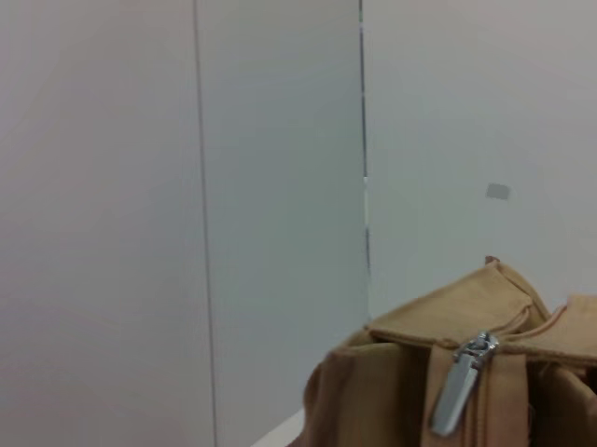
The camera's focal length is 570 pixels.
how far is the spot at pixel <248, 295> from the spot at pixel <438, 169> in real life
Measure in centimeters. 39.4 cm
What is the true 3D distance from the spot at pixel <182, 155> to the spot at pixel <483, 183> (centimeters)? 47.8 cm
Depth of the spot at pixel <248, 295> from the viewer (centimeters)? 63.3 cm
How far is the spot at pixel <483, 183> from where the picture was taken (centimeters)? 83.1 cm
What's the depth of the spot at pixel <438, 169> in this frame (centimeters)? 86.7 cm
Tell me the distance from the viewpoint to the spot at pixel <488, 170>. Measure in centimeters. 82.7 cm
